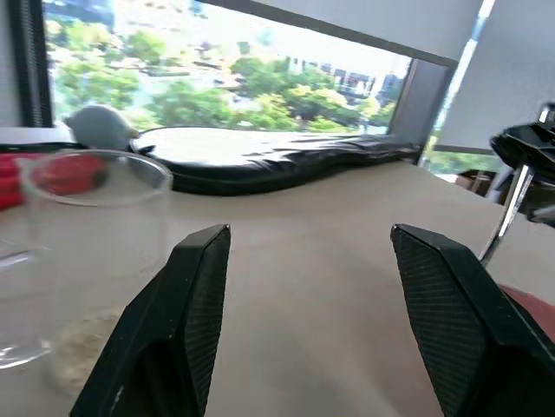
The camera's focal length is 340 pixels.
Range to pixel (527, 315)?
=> 61 mm
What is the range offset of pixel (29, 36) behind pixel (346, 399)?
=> 328 mm
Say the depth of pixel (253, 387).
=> 143 mm
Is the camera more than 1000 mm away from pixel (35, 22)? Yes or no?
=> no
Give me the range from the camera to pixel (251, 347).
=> 165 mm
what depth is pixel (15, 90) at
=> 490 mm
